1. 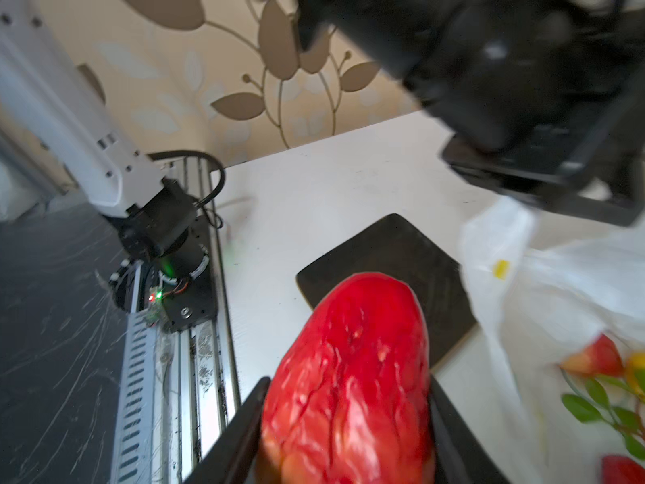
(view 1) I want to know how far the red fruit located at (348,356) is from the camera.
~0.077 m
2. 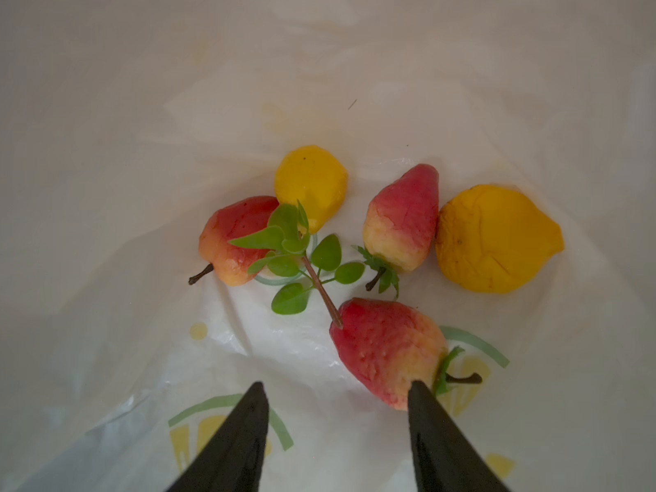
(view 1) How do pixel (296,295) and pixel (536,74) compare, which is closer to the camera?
Pixel (536,74)
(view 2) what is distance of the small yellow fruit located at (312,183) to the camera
~0.207 m
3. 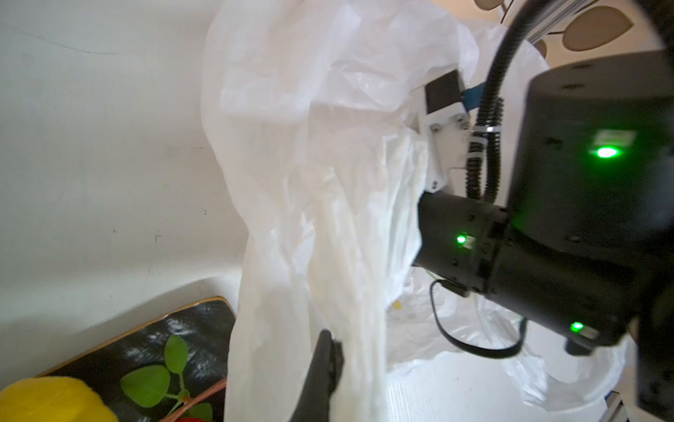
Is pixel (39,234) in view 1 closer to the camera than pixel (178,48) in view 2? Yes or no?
No
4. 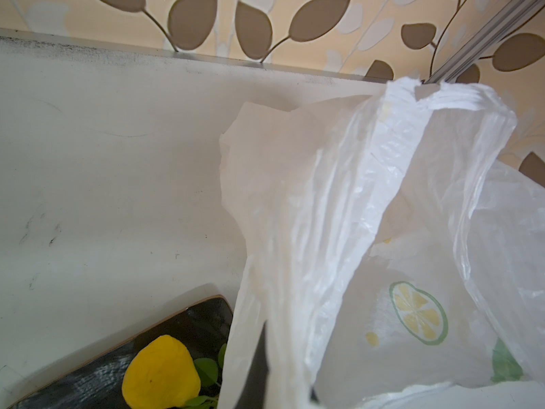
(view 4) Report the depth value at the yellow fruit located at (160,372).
~0.202 m
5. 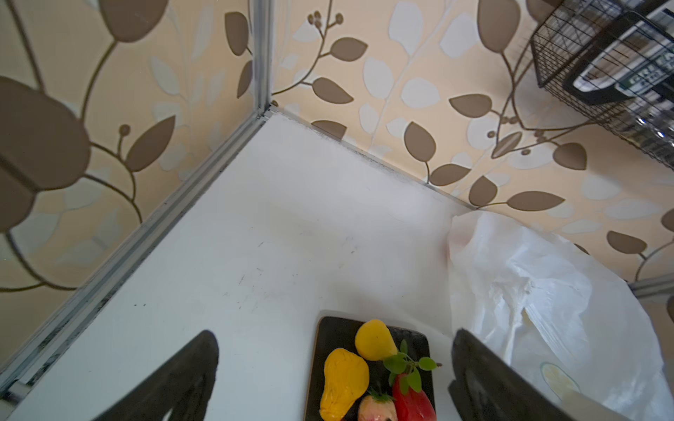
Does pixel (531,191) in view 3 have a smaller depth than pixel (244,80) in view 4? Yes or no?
Yes
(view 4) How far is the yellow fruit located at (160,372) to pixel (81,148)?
~0.268 m
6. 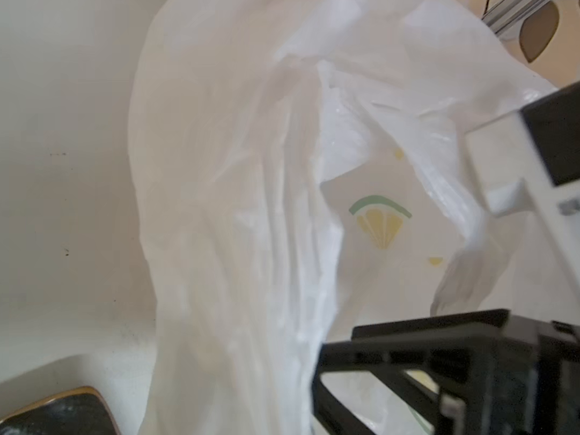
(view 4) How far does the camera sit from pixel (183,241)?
~0.297 m
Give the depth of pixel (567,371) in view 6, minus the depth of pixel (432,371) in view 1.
-0.218 m
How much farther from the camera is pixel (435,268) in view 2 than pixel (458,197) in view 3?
0.049 m
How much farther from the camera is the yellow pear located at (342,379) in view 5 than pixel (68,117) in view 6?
0.083 m
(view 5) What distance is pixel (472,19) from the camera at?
~0.406 m
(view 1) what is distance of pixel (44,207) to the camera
~0.585 m
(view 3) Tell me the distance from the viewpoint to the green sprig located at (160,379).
~0.167 m
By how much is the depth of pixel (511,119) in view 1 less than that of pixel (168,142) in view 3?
0.112 m
